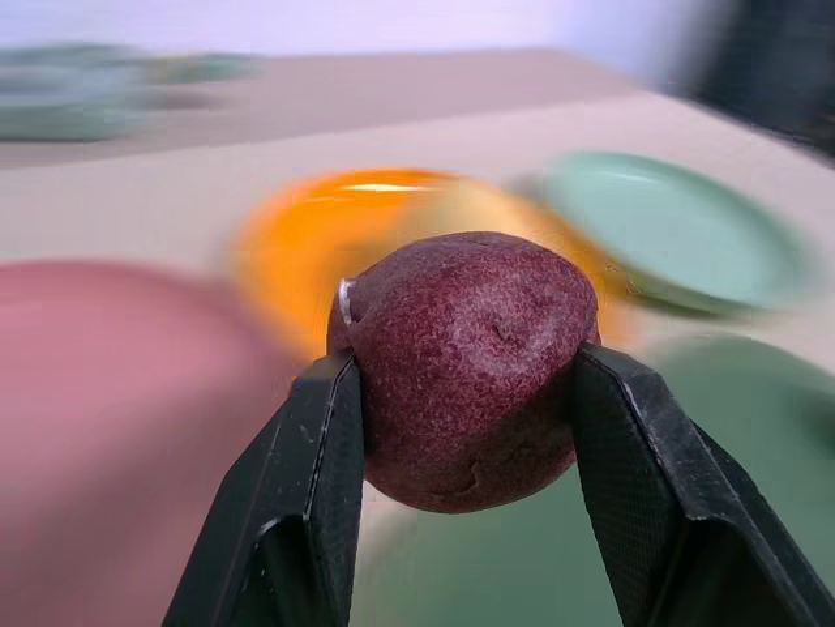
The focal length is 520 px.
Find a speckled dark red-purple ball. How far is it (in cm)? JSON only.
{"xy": [462, 366], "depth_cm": 8.7}
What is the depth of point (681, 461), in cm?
6.5
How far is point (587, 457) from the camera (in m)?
0.086
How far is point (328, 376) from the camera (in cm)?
8.1
